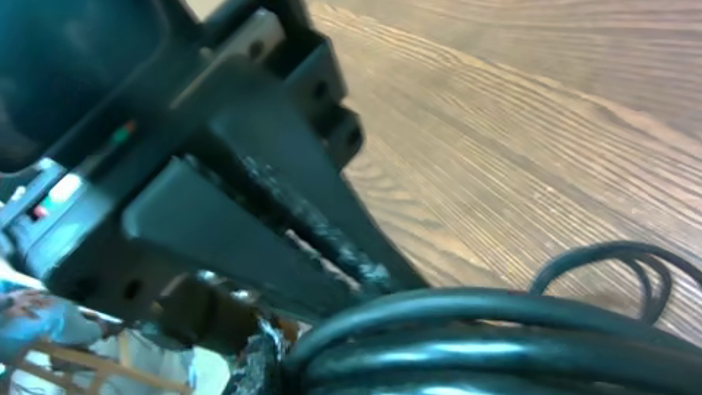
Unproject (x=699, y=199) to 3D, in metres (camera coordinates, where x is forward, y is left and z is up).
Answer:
(0.316, -0.221, -0.001)

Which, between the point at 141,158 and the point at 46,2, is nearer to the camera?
the point at 46,2

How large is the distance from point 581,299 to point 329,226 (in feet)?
0.95

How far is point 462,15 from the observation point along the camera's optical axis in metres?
0.58

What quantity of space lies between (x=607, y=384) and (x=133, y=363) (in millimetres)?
2493

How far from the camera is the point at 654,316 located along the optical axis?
30.1 cm

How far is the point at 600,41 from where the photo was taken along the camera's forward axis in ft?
1.40

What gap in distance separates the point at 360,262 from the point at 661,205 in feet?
1.01

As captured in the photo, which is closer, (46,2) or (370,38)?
(46,2)

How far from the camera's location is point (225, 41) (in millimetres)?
122

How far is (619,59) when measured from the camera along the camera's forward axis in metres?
0.40

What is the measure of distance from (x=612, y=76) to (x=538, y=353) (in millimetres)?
402

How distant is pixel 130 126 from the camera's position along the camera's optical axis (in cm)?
10.8

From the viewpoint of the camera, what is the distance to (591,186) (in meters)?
0.37

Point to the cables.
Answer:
(540, 362)

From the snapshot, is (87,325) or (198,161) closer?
(198,161)

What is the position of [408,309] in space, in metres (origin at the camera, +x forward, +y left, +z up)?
(0.078, -0.009, -0.018)

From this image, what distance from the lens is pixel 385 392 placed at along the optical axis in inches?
2.73
